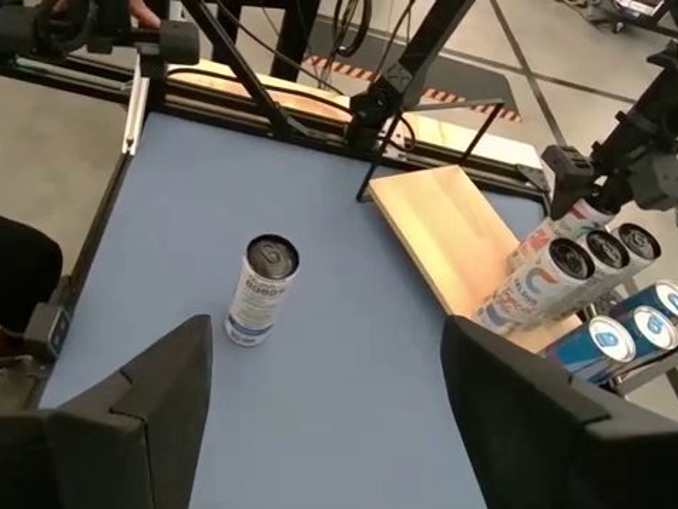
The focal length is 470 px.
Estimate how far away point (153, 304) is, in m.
0.559
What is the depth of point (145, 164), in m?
0.684
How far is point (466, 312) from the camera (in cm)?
61.9
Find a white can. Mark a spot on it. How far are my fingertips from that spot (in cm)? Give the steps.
Where the fingertips would meet: pixel (337, 338), depth ≈ 10.9 cm
White can: pixel (559, 270), depth ≈ 49.0 cm
Forward = object depth − fingertip depth = 49.0 − 10.9 = 38.1 cm
Right of the fingertips ≈ 27.4 cm
Down from the fingertips ≈ -0.7 cm
Straight-line distance = √(forward² + right² + down²) = √(38.1² + 27.4² + (-0.7)²) = 46.9 cm
